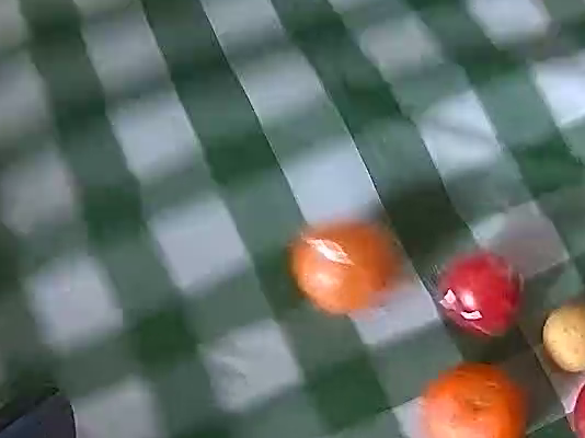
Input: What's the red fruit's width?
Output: 1.3 in
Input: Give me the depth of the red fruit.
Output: 11.7 in
